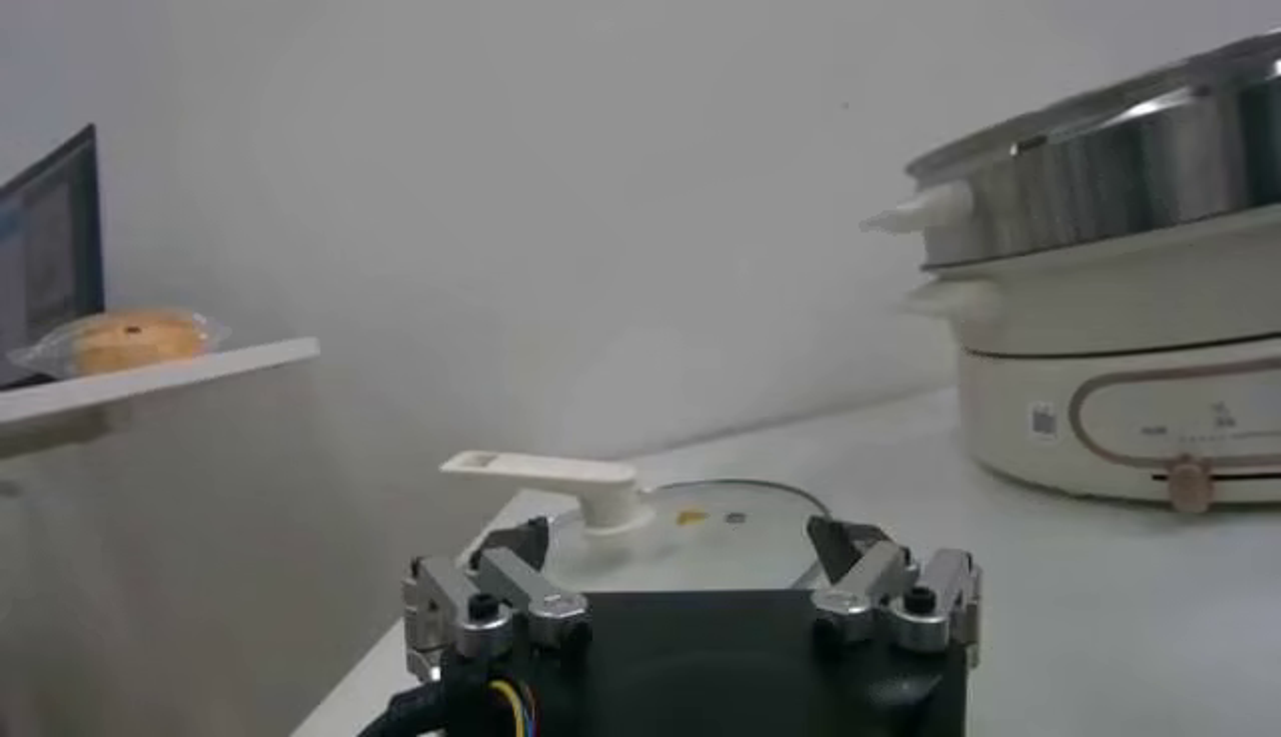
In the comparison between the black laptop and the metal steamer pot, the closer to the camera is the metal steamer pot.
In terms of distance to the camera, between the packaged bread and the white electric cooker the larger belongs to the packaged bread.
